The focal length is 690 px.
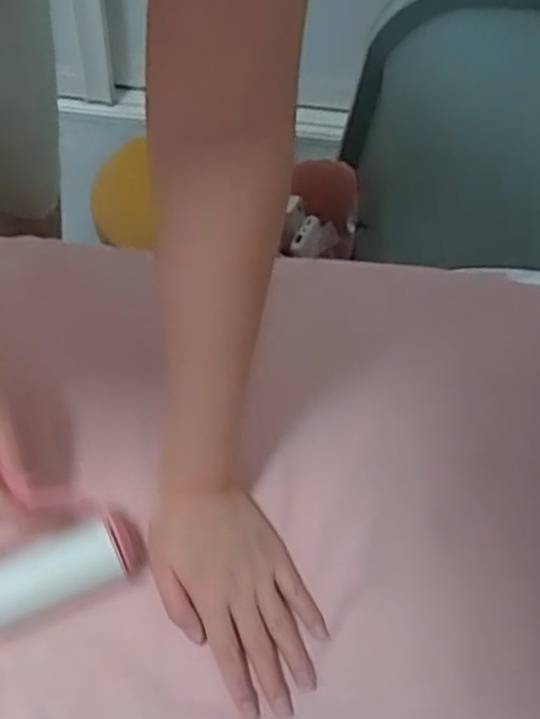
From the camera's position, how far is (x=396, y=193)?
0.945 m

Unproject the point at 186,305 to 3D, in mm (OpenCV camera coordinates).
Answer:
(-46, -25, 378)

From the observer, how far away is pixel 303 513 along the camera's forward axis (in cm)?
47.3

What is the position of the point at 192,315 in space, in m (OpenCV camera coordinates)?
(-0.044, -0.020, 0.380)

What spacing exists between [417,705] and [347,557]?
0.340ft

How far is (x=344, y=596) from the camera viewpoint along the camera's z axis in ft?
1.455

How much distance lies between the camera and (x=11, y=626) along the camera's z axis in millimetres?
414

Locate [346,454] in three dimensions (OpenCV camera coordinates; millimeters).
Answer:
(54, 75, 512)

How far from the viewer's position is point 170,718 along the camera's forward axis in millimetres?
398

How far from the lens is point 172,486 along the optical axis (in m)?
0.429

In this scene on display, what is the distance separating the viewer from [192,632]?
0.411 metres

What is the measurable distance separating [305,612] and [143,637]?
0.357ft

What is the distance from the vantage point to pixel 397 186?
949 millimetres

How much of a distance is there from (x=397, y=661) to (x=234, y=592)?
0.115m

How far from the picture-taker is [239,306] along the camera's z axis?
38.1cm
